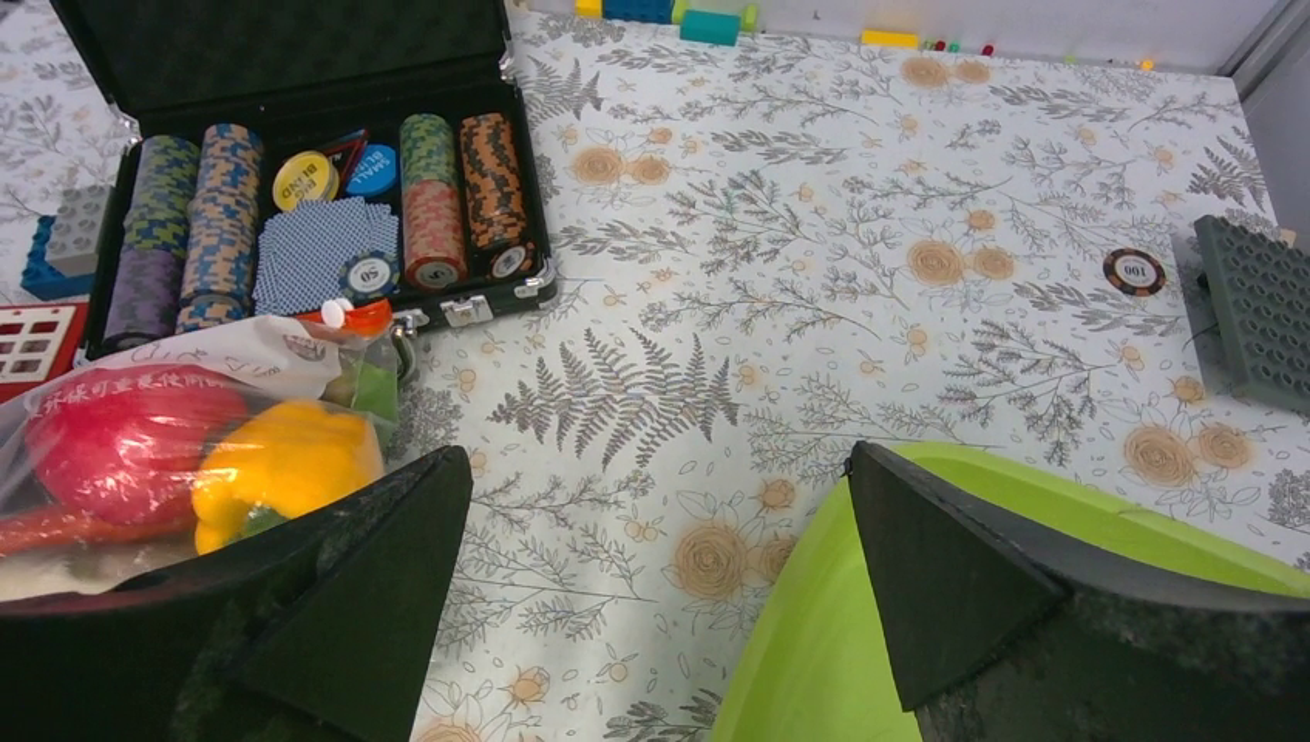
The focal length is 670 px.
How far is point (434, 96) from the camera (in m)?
0.517
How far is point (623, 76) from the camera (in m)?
0.571
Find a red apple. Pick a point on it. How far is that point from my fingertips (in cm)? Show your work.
Where the fingertips would meet: pixel (657, 460), depth: about 14.9 cm
Red apple: pixel (121, 425), depth: about 28.1 cm
Ahead = object depth - fingertip depth = 28.1 - 14.9 = 13.2 cm
Right of the fingertips: about -22.9 cm
Down from the fingertips: about 0.2 cm
Distance = sqrt(ahead^2 + right^2 + down^2) = sqrt(13.2^2 + (-22.9)^2 + 0.2^2) = 26.4 cm
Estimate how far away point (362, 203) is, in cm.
47.2
